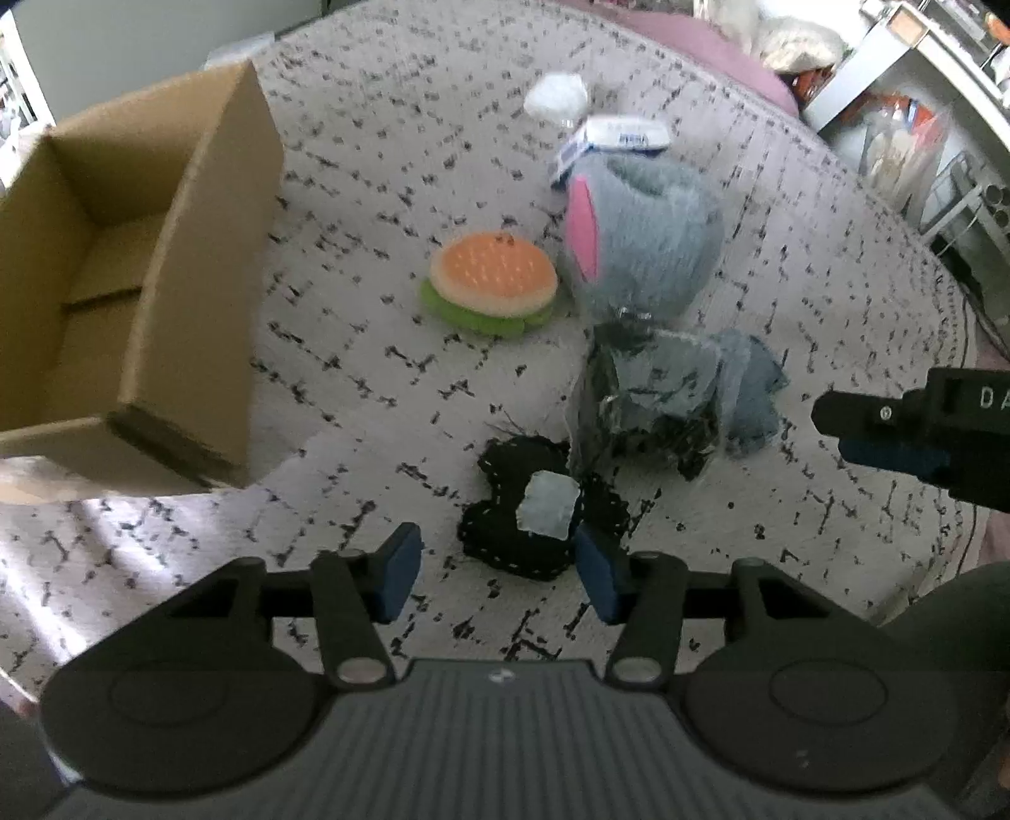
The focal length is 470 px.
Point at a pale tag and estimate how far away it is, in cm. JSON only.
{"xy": [537, 515], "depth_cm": 16.8}
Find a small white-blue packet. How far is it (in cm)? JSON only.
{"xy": [616, 136], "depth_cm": 20.5}
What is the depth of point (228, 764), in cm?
3.7
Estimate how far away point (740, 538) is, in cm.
19.4
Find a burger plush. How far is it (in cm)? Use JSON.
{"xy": [490, 284], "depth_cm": 19.7}
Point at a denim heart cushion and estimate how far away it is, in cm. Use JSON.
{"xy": [752, 392], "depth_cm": 19.8}
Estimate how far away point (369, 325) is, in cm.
21.5
